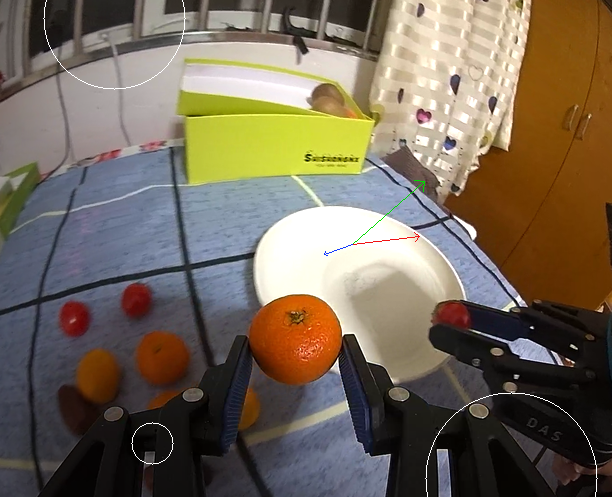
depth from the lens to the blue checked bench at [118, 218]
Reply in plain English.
The distance from the camera to the blue checked bench at [118, 218] is 26.2 centimetres.
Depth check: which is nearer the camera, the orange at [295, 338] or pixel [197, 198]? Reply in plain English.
In this photo, of the orange at [295, 338] and pixel [197, 198], the one closer to the camera is the orange at [295, 338].
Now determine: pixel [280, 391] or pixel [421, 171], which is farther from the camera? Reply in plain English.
Of pixel [280, 391] and pixel [421, 171], the one with the larger depth is pixel [421, 171].
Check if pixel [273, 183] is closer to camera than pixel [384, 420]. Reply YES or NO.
NO.
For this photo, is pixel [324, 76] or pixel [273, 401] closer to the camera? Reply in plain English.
Between pixel [273, 401] and pixel [324, 76], the nearer to the camera turns out to be pixel [273, 401].
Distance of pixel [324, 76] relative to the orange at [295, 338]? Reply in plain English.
A straight line from the orange at [295, 338] to pixel [324, 76] would be 68.4 centimetres long.
